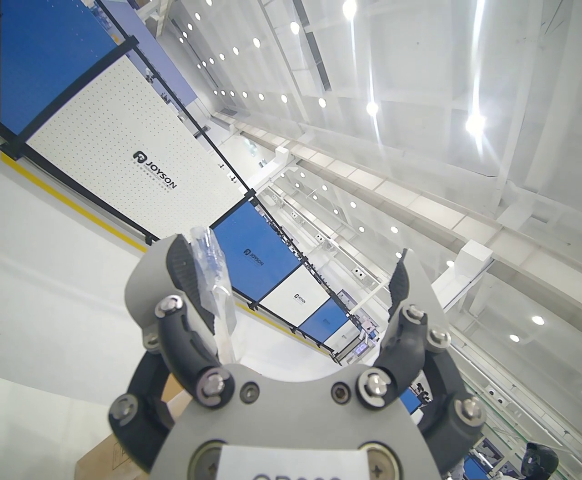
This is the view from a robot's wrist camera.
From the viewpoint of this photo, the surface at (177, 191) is 2.01 m away.
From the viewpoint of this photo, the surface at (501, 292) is 8.11 m away.
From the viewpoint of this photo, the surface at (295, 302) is 3.72 m away.
